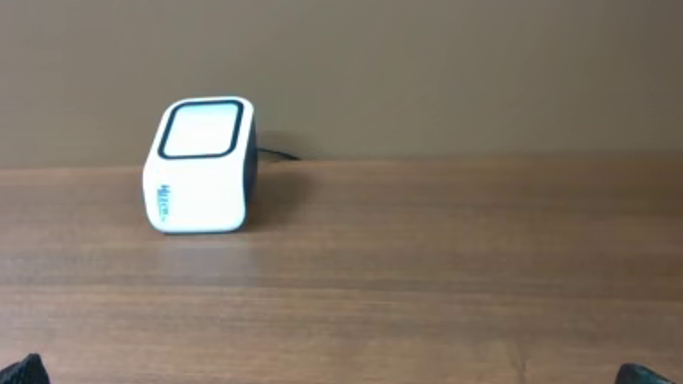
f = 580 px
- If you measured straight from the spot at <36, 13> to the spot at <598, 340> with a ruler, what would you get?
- ~601 mm.
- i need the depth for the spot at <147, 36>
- ~597 mm.
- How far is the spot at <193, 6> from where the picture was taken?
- ~578 mm.
